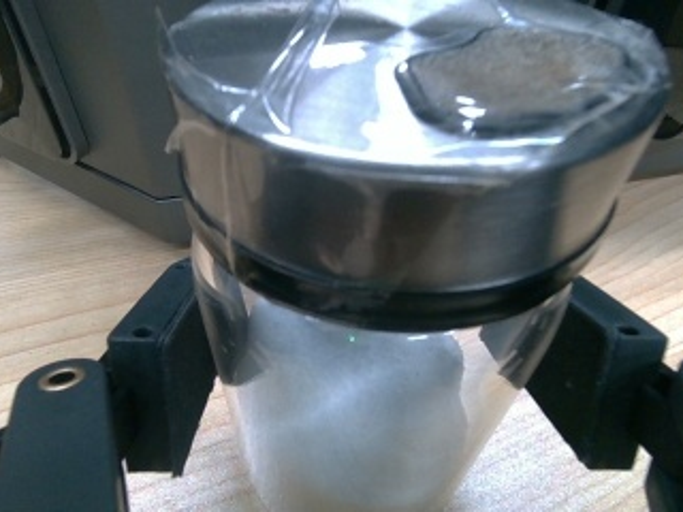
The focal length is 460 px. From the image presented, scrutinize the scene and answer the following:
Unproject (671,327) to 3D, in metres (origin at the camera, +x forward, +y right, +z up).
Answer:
(0.163, 0.112, -0.024)

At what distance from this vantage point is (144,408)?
0.066 meters

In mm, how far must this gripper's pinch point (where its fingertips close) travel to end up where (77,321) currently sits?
98

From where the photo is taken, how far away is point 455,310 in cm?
4.0

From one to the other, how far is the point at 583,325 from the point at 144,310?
0.070m

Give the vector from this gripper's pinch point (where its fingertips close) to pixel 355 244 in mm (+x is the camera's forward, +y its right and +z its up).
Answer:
(-79, -2, 9)

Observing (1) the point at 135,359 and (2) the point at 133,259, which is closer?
(1) the point at 135,359

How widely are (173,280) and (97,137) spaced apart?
0.281 feet

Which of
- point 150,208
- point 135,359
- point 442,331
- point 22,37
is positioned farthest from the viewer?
point 150,208

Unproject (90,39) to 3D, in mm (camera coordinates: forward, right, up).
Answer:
(112, -63, 54)

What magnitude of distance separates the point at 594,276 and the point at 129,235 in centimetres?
18.0

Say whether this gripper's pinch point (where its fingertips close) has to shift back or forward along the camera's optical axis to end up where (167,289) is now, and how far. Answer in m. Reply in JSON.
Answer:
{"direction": "back", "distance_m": 0.034}

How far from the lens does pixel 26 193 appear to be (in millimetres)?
195

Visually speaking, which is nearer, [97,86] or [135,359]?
[135,359]

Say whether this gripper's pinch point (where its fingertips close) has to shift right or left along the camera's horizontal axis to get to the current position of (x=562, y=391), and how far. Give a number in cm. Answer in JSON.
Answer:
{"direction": "right", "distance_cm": 3.5}

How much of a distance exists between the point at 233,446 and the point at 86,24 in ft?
0.375

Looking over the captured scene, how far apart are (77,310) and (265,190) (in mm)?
147

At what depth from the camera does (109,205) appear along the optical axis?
0.571 ft

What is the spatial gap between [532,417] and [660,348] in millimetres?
75

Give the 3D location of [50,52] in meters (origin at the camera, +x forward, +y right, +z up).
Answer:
(0.123, -0.081, 0.056)

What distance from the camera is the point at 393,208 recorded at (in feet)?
0.106

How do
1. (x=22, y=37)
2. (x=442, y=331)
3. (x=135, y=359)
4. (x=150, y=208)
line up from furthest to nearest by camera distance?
(x=150, y=208) > (x=22, y=37) > (x=135, y=359) > (x=442, y=331)

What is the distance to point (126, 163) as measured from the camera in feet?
0.466

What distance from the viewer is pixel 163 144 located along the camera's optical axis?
13.2cm

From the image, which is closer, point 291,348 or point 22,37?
point 291,348

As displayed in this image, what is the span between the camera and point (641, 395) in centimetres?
7.0

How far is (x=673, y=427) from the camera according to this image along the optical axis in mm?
64
